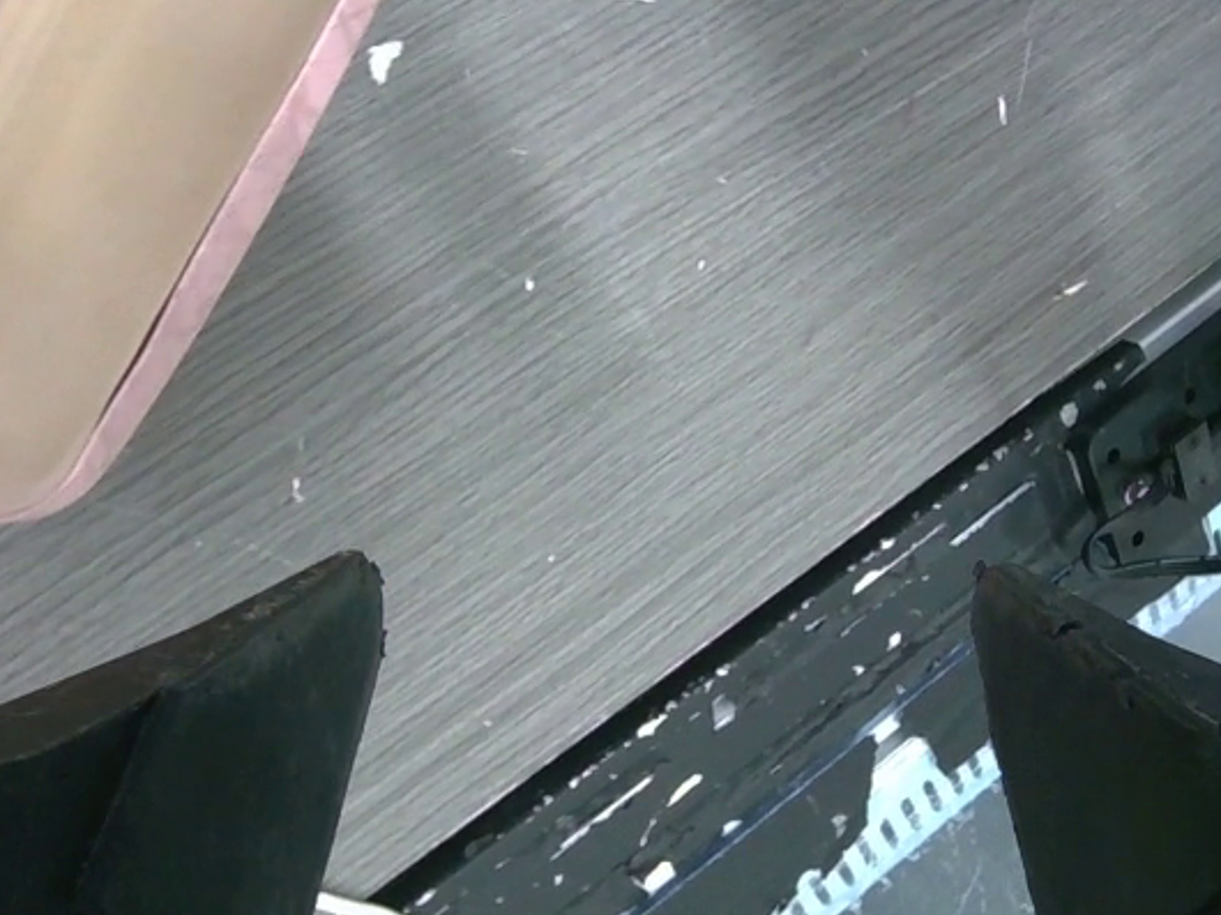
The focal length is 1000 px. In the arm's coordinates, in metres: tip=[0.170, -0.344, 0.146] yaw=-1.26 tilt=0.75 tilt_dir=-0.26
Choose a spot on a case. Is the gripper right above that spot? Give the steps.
Case: at (28, 77)
Spot straight below the gripper: (461, 411)
Offset right in the picture ~ -0.085 m
Offset up in the picture ~ 0.079 m
Picture right, in the arm's axes = (cos(yaw), sin(yaw)) = (cos(-1.26), sin(-1.26)) = (0.306, -0.952)
Picture up, in the arm's axes = (-sin(yaw), cos(yaw)) = (0.952, 0.306)
Move = offset right * picture right + offset up * picture up = -0.085 * (0.306, -0.952) + 0.079 * (0.952, 0.306) = (0.049, 0.105) m
Target = tip + move = (0.170, -0.344) + (0.049, 0.105) = (0.219, -0.239) m
Length of the move = sqrt(0.049**2 + 0.105**2) = 0.116 m
Lined up (within 0.02 m)? 0.116 >= 0.02, so no
